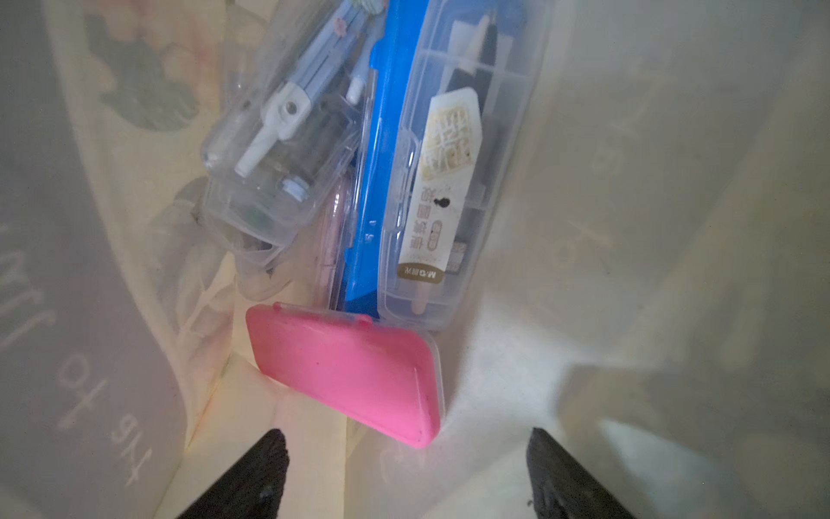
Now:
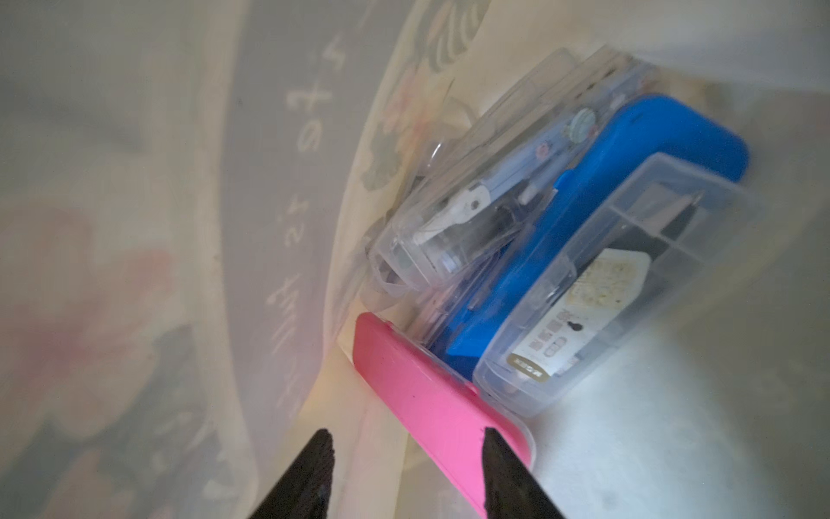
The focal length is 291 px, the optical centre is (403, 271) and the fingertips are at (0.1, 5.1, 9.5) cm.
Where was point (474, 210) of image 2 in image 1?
[294, 115]
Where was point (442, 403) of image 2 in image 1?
[344, 352]
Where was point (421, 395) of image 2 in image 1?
[323, 356]
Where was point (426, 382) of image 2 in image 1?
[322, 338]
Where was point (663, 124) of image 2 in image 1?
out of view
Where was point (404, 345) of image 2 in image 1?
[296, 316]
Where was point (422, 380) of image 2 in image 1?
[318, 339]
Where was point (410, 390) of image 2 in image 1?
[312, 358]
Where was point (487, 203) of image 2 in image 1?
[308, 105]
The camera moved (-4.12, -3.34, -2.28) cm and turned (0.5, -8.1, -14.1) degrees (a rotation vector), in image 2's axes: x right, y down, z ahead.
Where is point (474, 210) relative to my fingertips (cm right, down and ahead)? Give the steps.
Match in image 1: (294, 115)
Lens distortion: small
Corrected for the turn = (294, 115) rotated by (-0.5, 8.1, 14.1) degrees = (378, 107)
Parallax in y = 107 − 210 = -103 px
Pixels from centre = 107 − 271 = -164 px
Depth = (focal length × move down − pixels from centre × move ahead) ÷ parallax = (291 × (-3.34) − (-164) × (-2.28)) ÷ (-103) = (-971.94 − 373.92) ÷ (-103) = -1345.86 ÷ (-103) = 13.1 cm
Right of the camera = (x − centre x) × depth ÷ focal length = (474 − 403) × 13.1 ÷ 291 = 3.2 cm
Down from the camera = (y − centre y) × depth ÷ focal length = (210 − 271) × 13.1 ÷ 291 = -2.7 cm
From the fingertips = (right, down, depth) − fingertips = (3.2, -2.7, 13.1) − (0.1, 5.1, 9.5) = (3.1, -7.8, 3.6) cm
Between the fingers? no
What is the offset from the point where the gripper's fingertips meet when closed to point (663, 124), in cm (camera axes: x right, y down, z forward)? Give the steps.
Match in image 1: out of view, so can't triangulate
Depth ≈ 10.9 cm
Right of the camera ≈ 9.8 cm
Down from the camera ≈ -5.2 cm
From the fingertips = (right, down, depth) − fingertips = (9.8, -5.2, 10.9) − (0.1, 5.1, 9.5) = (9.7, -10.3, 1.4) cm
Between the fingers? no
